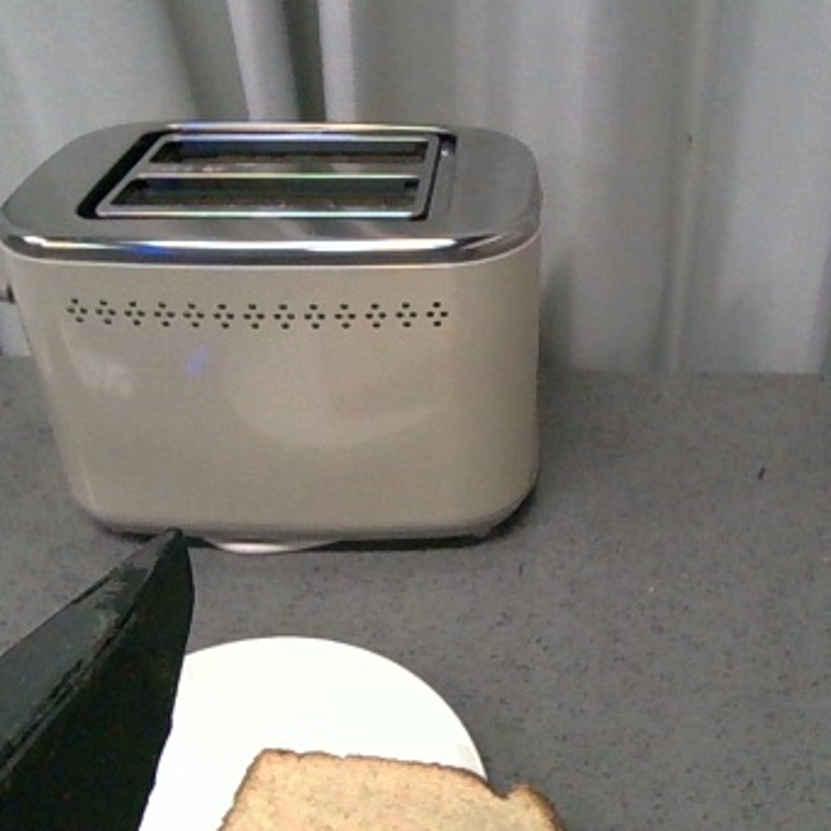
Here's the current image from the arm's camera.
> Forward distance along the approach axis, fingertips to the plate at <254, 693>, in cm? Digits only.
21.4
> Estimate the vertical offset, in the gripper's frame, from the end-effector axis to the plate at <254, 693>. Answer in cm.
down 27.8
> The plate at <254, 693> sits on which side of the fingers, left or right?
left
